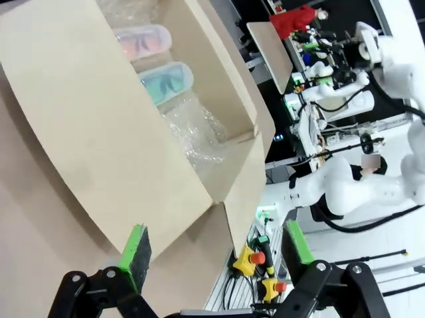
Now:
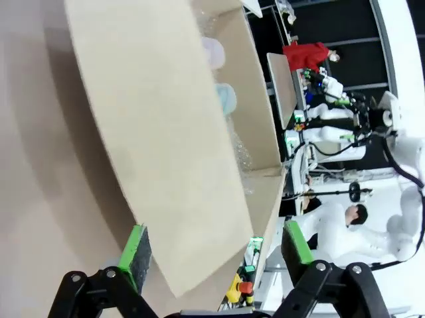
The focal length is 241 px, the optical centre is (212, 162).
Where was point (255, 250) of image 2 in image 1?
[267, 219]
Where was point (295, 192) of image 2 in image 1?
[308, 155]
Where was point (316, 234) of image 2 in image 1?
[324, 194]
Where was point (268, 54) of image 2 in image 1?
[248, 24]
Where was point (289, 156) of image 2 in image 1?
[294, 120]
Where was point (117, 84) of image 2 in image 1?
[42, 95]
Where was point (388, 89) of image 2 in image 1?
[383, 35]
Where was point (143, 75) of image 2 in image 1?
[62, 81]
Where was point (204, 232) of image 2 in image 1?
[150, 204]
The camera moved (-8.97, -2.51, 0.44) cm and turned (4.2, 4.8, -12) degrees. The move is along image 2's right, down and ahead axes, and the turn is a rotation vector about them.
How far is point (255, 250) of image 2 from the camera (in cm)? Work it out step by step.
Same point in image 1: (267, 219)
Lens distortion: too large to triangulate
Estimated depth ≈ 89.6 cm
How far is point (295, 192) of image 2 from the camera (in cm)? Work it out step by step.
Same point in image 1: (308, 155)
Lens distortion: too large to triangulate
Estimated depth ≈ 205.4 cm
